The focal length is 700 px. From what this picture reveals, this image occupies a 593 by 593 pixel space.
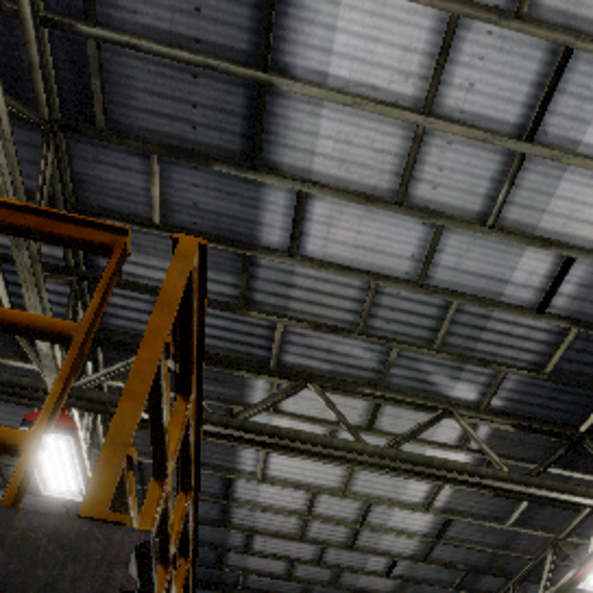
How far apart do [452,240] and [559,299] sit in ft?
4.77

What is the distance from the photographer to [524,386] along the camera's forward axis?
28.6 feet

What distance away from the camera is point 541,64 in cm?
608

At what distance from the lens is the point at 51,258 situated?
28.0 ft

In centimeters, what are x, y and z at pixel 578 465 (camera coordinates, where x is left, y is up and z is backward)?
(-420, -250, -969)

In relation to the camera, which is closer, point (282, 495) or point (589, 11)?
point (589, 11)

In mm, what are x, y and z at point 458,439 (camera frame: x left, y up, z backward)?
(-2358, -2079, -9693)

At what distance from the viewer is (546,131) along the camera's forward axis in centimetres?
645

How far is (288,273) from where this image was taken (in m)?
8.09

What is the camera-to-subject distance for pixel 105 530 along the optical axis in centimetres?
209

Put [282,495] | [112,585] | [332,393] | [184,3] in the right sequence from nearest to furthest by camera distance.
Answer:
[112,585] < [184,3] < [332,393] < [282,495]

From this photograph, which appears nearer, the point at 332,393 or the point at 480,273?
the point at 480,273

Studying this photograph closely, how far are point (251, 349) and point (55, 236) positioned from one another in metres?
6.10

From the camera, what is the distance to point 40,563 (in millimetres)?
1999

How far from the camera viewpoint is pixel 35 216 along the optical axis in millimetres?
3095

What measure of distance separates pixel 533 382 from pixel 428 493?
3.16 meters

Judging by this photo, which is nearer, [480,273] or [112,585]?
[112,585]

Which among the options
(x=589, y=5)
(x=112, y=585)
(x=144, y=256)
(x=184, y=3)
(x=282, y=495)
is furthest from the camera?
(x=282, y=495)

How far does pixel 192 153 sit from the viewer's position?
7208mm

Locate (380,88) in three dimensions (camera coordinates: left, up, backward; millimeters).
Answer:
(-766, 1709, -6482)

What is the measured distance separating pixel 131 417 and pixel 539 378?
708 cm

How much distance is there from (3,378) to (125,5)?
4358 millimetres

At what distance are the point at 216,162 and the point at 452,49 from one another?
240 centimetres
